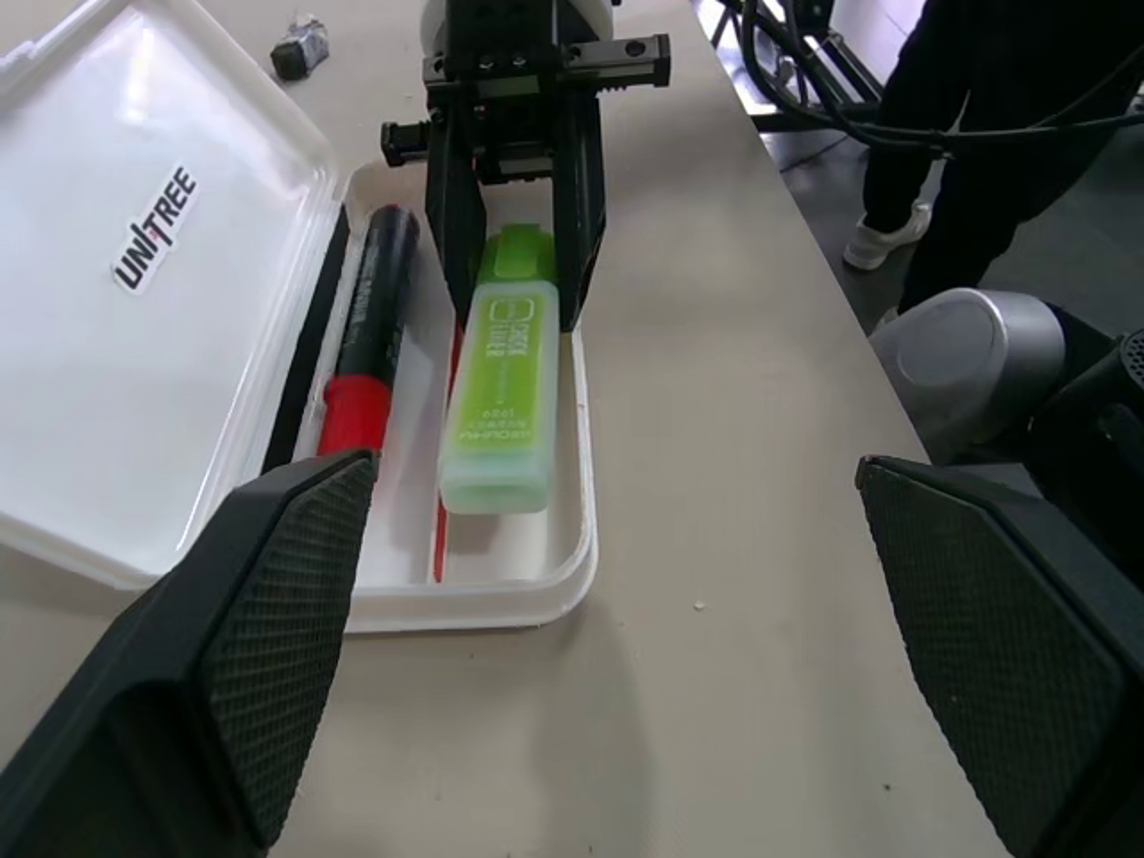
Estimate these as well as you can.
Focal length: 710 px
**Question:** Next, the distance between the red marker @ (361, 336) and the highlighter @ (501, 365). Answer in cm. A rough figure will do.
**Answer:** 5 cm

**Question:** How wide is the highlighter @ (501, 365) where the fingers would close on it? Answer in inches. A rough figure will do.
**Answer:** 1 in

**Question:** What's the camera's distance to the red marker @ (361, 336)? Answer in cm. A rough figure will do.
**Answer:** 20 cm

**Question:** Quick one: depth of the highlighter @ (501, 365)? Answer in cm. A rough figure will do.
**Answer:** 18 cm

